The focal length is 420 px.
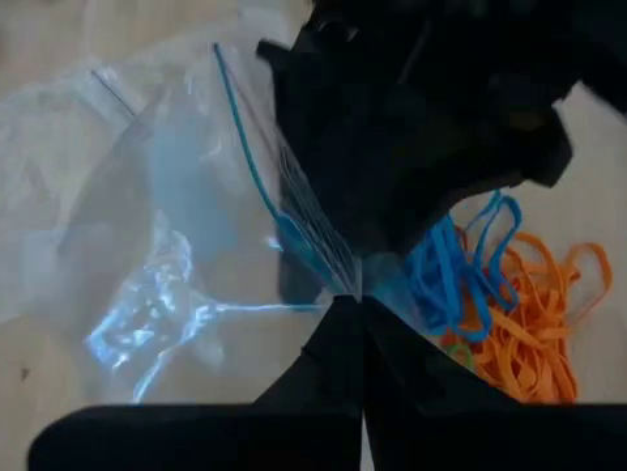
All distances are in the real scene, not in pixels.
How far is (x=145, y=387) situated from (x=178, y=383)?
0.02m

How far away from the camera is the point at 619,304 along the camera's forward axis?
0.947ft

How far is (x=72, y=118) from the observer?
328 mm

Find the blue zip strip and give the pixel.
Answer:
(324, 274)

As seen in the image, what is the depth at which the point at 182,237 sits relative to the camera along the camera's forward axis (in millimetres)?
297

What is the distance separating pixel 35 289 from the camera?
28.2 centimetres

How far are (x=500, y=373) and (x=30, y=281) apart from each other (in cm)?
30.7

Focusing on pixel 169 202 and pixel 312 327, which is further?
pixel 169 202

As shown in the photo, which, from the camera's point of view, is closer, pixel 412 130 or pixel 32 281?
pixel 412 130

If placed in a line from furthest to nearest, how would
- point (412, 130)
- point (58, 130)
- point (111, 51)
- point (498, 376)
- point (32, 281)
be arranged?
point (111, 51)
point (58, 130)
point (32, 281)
point (498, 376)
point (412, 130)

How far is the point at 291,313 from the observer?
0.920ft

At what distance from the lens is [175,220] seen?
30.2 centimetres

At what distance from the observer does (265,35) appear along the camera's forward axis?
1.186 feet

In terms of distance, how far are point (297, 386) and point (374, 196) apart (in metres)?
0.07

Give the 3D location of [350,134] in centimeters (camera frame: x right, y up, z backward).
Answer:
(1.1, 2.9, -12.1)

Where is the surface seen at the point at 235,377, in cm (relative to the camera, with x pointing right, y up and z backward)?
(-4.9, -8.9, -26.5)

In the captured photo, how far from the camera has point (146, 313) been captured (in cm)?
27.8
